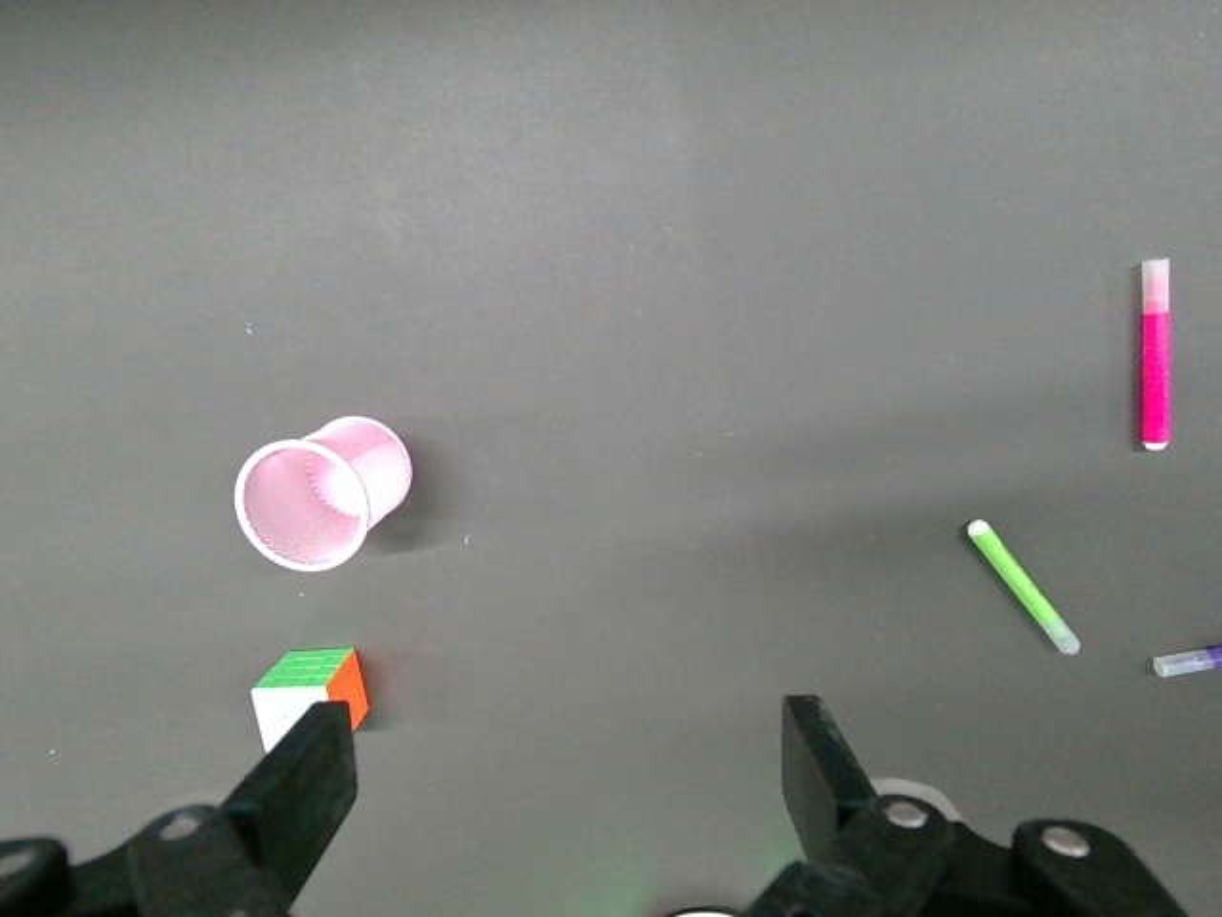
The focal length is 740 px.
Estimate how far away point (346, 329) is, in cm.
54.6
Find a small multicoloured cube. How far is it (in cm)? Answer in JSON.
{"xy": [312, 677], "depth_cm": 57.5}
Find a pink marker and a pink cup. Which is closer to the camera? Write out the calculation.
Pink marker: pixel (1156, 272), depth: about 49.5 cm
Pink cup: pixel (312, 495), depth: about 55.3 cm
Compare the depths: 49.5 < 55.3
Closer to the camera: pink marker
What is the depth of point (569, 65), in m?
0.491
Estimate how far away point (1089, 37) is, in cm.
46.6
